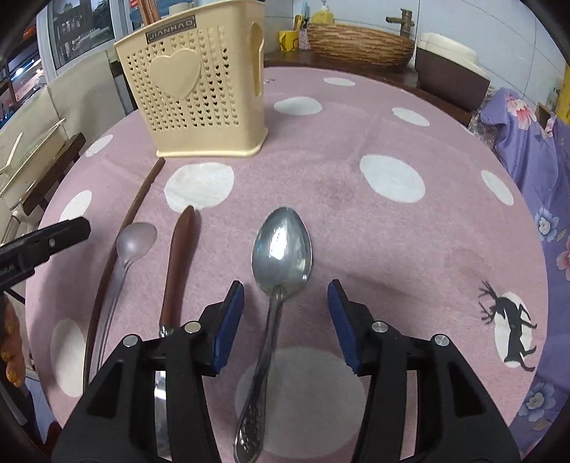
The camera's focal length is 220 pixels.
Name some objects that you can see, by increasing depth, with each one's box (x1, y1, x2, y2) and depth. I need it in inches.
metal spoon: [233, 207, 312, 463]; 4.7 in
knife with brown handle: [154, 206, 198, 458]; 5.6 in
metal spoon: [89, 223, 157, 382]; 5.8 in

